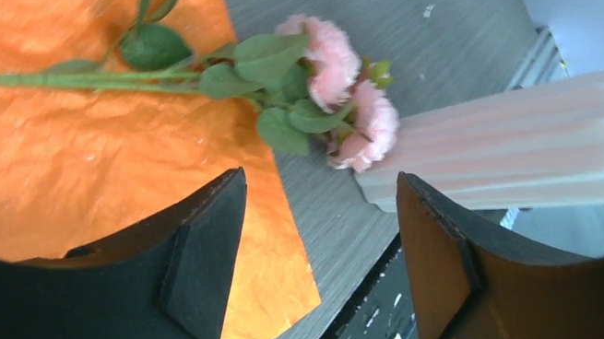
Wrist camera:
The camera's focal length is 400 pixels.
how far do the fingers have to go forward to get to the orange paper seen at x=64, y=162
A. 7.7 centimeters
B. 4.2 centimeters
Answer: B
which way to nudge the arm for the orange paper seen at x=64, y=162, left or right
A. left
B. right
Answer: A
